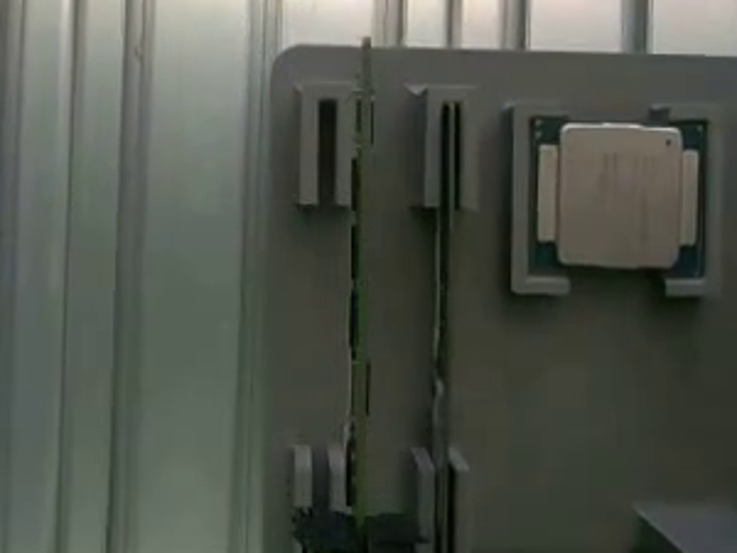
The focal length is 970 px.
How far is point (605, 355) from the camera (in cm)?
30.1
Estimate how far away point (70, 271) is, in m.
0.305
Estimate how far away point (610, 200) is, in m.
0.290
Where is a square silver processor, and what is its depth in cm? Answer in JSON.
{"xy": [625, 178], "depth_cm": 29.0}
